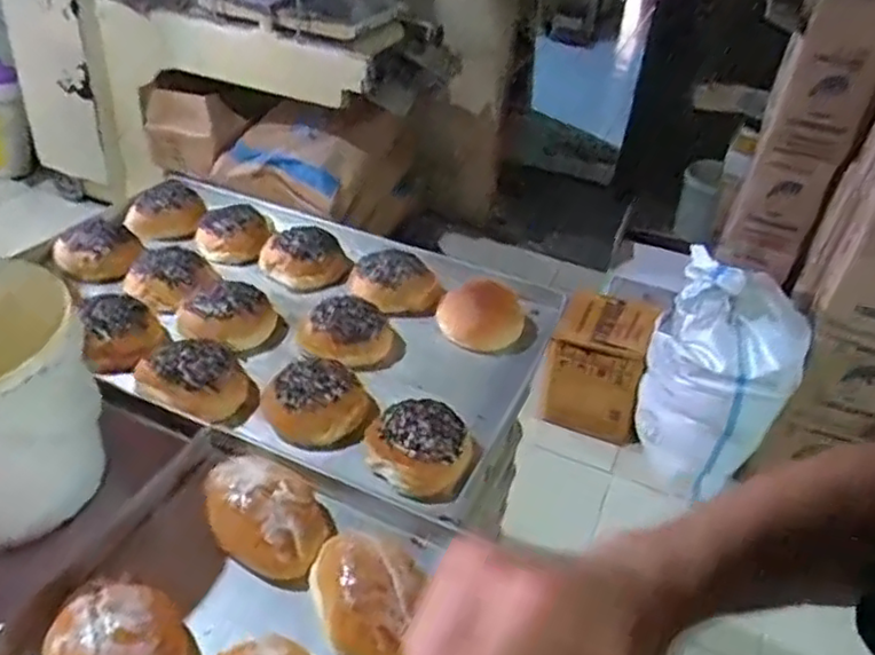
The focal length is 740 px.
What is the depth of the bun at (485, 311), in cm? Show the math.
Edge pixels: (435, 315), (525, 315)
Real size ~ 12.0 cm
Size in pixels = 525 - 435 = 90 px
Depth = focal length * real size / size in pixels = 740 * 12.0 / 90 = 98.7 cm
